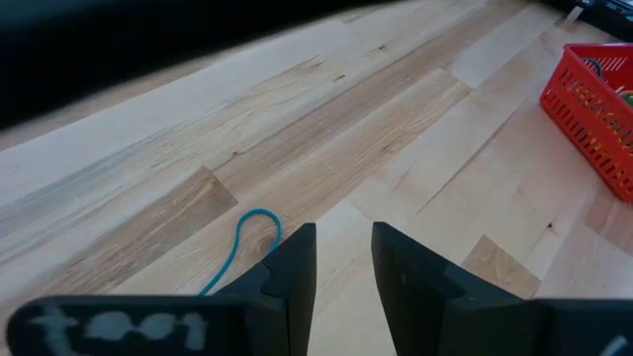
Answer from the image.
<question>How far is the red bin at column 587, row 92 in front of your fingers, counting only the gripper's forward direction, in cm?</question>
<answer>19 cm or so.</answer>
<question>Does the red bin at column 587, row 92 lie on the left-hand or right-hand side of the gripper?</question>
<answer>For the red bin at column 587, row 92, it's right.</answer>
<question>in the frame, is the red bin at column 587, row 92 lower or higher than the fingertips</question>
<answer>The red bin at column 587, row 92 is higher in the frame.</answer>
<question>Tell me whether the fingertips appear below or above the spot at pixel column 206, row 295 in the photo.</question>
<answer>The fingertips appear above the spot at pixel column 206, row 295 in the photo.</answer>
